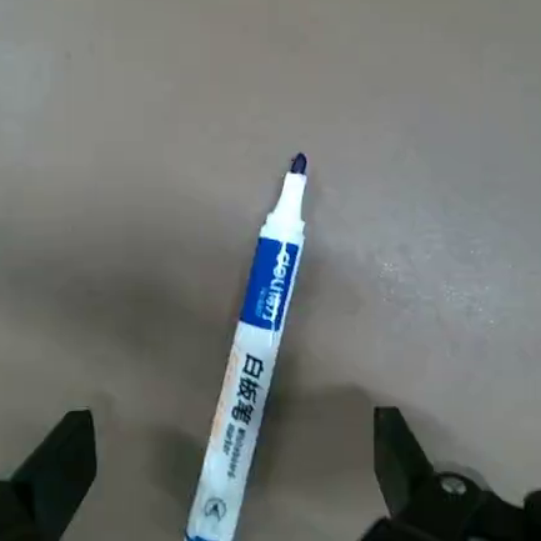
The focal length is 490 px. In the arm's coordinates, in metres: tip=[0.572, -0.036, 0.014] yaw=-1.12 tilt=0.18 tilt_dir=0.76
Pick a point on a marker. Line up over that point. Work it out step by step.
Marker: pixel (272, 272)
Spot straight below the gripper: (238, 412)
Gap right in the image ~ 0.012 m
Gap up in the image ~ 0.044 m
Image right, in the arm's axes = (cos(yaw), sin(yaw)) = (cos(-1.12), sin(-1.12)) = (0.436, -0.900)
Image up, in the arm's axes = (-sin(yaw), cos(yaw)) = (0.900, 0.436)
Move = gap right * image right + gap up * image up = 0.012 * (0.436, -0.900) + 0.044 * (0.900, 0.436) = (0.045, 0.008) m
Target = tip + move = (0.572, -0.036) + (0.045, 0.008) = (0.617, -0.028) m
Length of the move = sqrt(0.045**2 + 0.008**2) = 0.046 m
Lined up before moving (within 0.02 m)? 0.046 >= 0.02, so no
